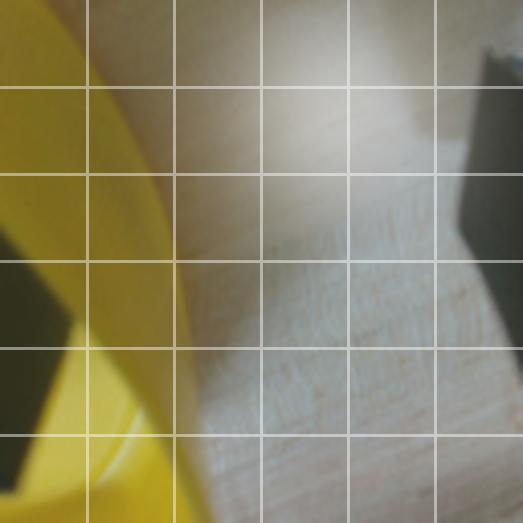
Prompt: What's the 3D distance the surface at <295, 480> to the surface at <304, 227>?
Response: approximately 46 mm

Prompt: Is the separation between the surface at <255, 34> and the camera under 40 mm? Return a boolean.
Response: false

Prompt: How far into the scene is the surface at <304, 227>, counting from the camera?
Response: approximately 85 mm

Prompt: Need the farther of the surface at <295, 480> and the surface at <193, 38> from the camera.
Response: the surface at <295, 480>

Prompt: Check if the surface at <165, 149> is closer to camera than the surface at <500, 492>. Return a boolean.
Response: true

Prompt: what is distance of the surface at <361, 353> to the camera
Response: approximately 96 mm

